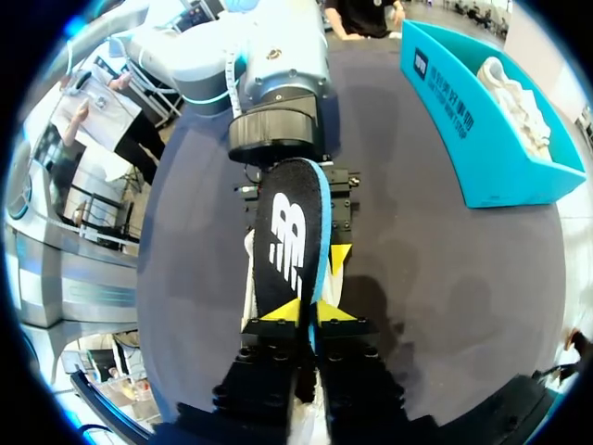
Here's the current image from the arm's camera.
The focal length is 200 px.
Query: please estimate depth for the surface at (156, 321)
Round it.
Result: 27 centimeters
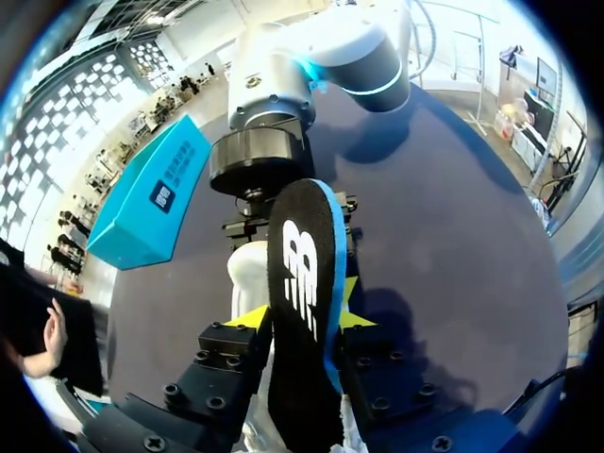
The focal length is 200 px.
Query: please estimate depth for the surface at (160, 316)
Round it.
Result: 27 centimeters
